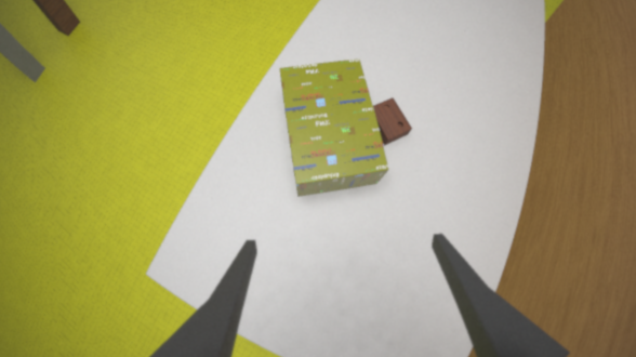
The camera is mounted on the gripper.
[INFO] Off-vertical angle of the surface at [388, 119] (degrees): 90
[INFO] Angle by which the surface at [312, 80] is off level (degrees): 0
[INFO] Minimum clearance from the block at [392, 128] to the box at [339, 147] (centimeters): 1.0
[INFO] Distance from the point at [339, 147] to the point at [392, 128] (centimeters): 12.5
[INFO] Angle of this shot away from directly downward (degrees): 15
